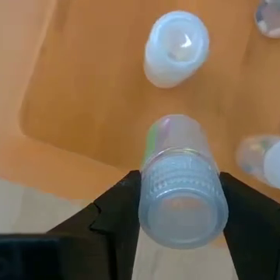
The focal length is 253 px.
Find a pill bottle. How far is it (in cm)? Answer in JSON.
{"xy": [180, 183], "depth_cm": 8.4}
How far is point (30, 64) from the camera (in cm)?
18.2
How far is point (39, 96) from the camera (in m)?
0.19
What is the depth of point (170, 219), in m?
0.09
